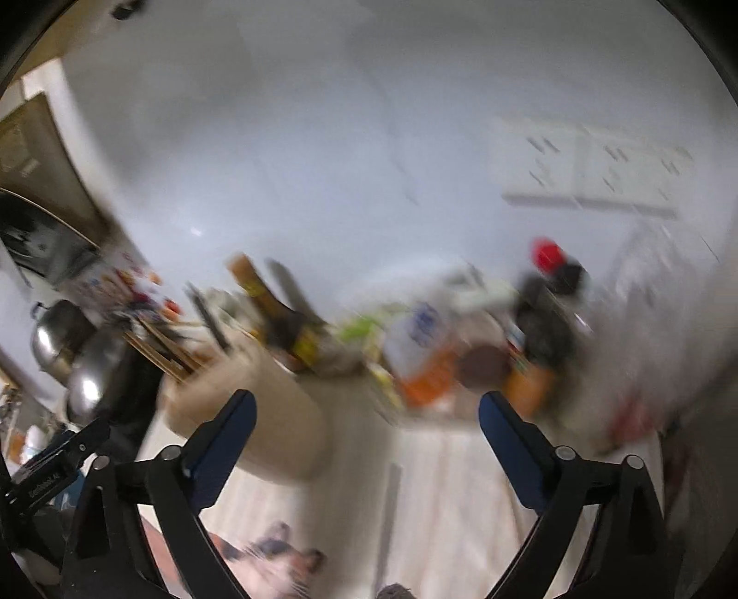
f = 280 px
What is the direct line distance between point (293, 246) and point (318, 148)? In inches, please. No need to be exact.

About 6 in

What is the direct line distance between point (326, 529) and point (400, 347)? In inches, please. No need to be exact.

About 11 in

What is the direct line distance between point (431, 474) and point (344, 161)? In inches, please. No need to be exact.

About 15 in

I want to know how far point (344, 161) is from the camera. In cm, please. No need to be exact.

About 25 cm

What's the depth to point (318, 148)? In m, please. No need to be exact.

About 0.24 m

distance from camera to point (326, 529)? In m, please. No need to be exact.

About 0.30 m

